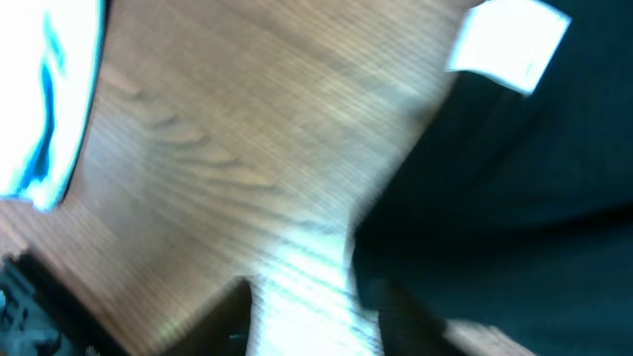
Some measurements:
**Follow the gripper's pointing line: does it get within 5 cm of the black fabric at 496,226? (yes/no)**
no

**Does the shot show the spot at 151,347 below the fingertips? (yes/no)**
yes

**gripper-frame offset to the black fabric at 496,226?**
right by 9.8 cm, down by 2.5 cm, forward by 7.4 cm

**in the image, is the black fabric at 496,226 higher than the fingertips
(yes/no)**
yes

